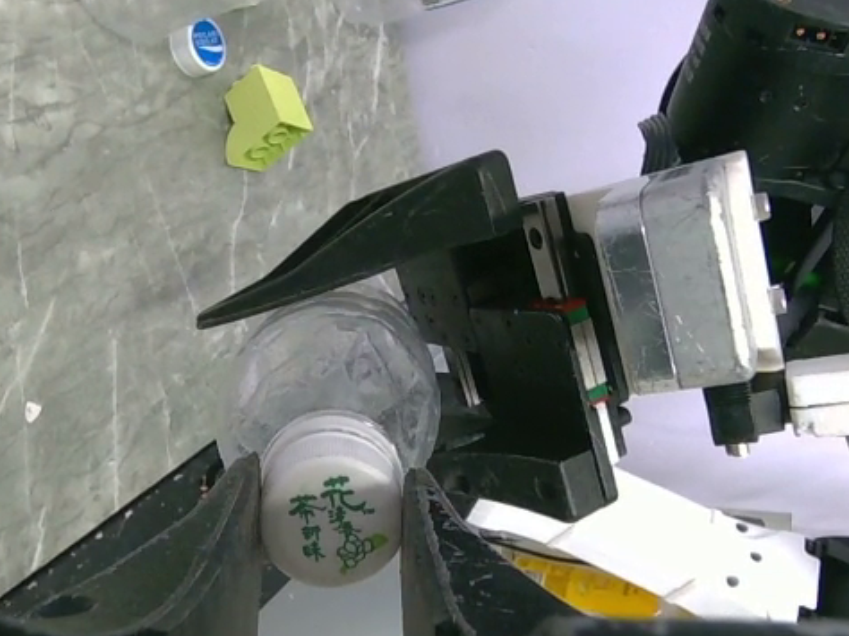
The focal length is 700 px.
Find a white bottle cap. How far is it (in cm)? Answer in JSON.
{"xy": [197, 45], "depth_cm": 38.7}
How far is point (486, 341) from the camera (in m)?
0.225
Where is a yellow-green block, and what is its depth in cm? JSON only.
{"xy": [265, 104], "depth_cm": 40.9}
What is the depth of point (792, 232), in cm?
23.0
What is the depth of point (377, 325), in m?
0.192
